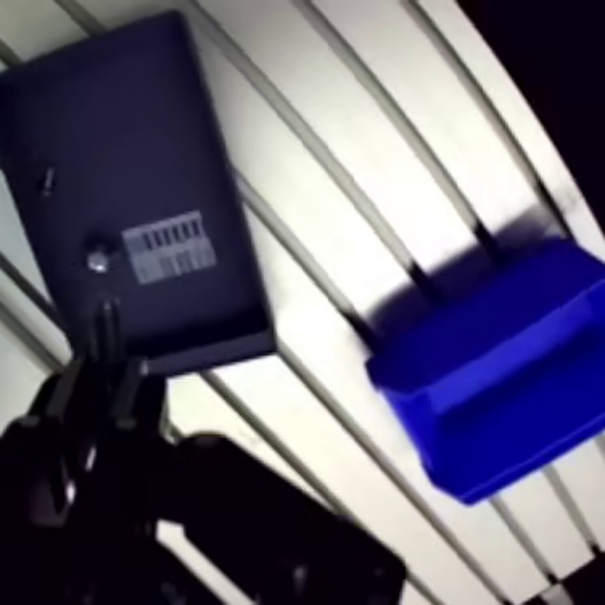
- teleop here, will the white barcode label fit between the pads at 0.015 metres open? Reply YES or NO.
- NO
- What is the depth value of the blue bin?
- about 0.402 metres
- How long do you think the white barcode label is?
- about 0.050 metres
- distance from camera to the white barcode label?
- about 0.375 metres
